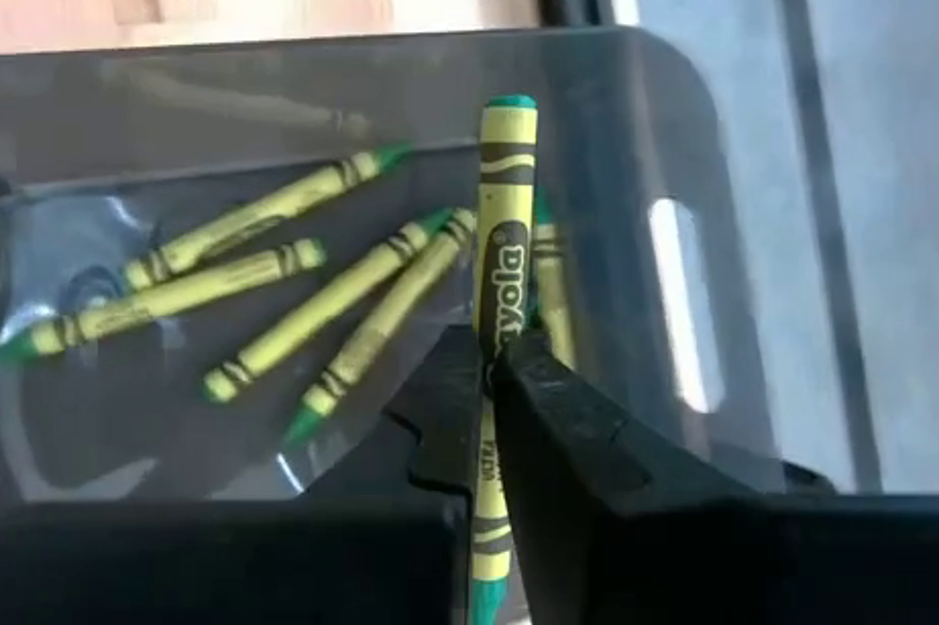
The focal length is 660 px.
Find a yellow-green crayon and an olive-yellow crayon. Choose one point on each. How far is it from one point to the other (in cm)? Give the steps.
Yellow-green crayon: at (392, 255), depth: about 21.2 cm
Olive-yellow crayon: at (58, 332), depth: about 18.4 cm
Offset in the image plane: about 9.4 cm
Depth offset = 21.2 - 18.4 = 2.8 cm
Straight-line distance = sqrt(offset in the image plane^2 + depth offset^2) = sqrt(9.4^2 + 2.8^2) = 9.8 cm
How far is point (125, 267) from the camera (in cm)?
19.1
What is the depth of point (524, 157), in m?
0.102
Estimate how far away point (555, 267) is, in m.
0.231
